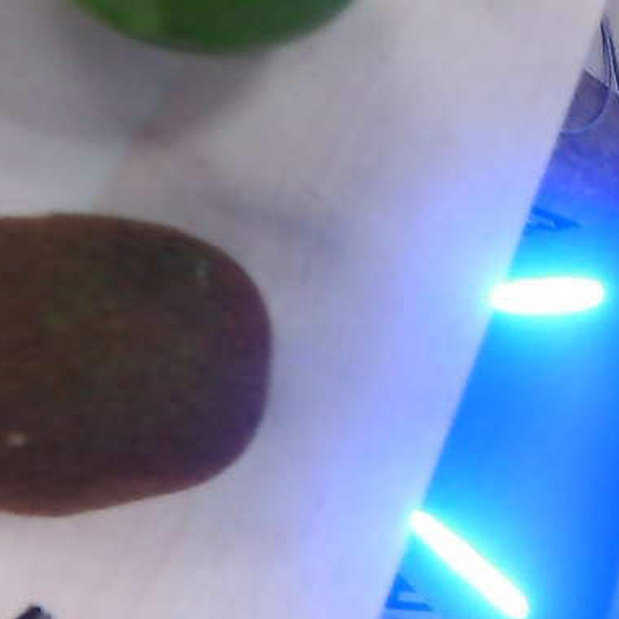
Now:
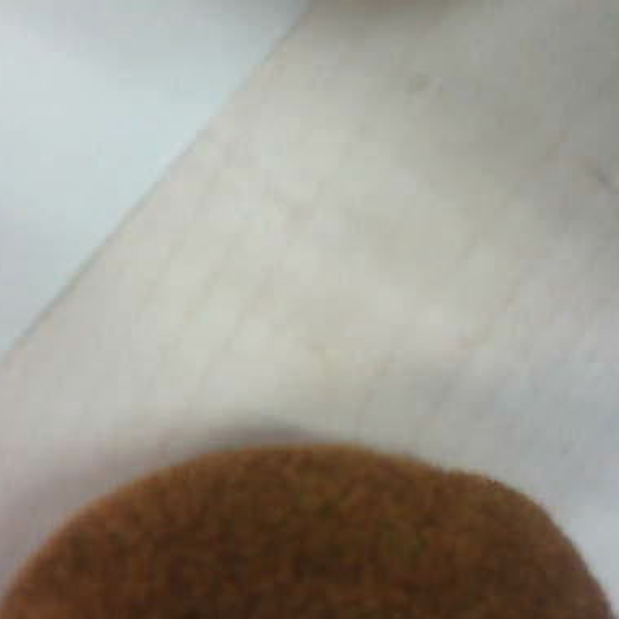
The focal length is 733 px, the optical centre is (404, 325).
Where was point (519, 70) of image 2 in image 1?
[236, 135]
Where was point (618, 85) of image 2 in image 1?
[291, 134]
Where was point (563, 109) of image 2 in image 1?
[265, 150]
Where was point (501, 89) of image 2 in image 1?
[230, 146]
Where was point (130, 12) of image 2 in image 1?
[30, 140]
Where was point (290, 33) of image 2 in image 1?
[113, 136]
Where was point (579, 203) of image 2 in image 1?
[289, 196]
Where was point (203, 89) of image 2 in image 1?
[73, 171]
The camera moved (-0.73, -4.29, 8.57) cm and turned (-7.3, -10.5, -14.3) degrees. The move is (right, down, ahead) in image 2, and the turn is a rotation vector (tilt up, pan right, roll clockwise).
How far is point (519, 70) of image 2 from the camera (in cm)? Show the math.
Match in image 1: (236, 135)
Lens distortion: small
Without the rotation = (236, 135) rotated by (7.3, 10.5, 14.3) degrees = (432, 16)
Disparity in x = 432 - 519 = -87 px
Pixels from centre = 432 - 404 = 28 px
Depth = (focal length * move right - pixels from centre * move ahead) / disparity = (733 * (-0.73) - 28 * 8.57) / (-87) = (-535.09 - 239.96) / (-87) = -775.05 / (-87) = 8.9 cm
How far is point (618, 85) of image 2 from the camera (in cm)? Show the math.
Match in image 1: (291, 134)
Lens distortion: small
Without the rotation = (291, 134) rotated by (7.3, 10.5, 14.3) degrees = (487, 26)
Disparity in x = 487 - 618 = -131 px
Pixels from centre = 487 - 404 = 83 px
Depth = (focal length * move right - pixels from centre * move ahead) / disparity = (733 * (-0.73) - 83 * 8.57) / (-131) = (-535.09 - 711.31) / (-131) = -1246.4 / (-131) = 9.5 cm
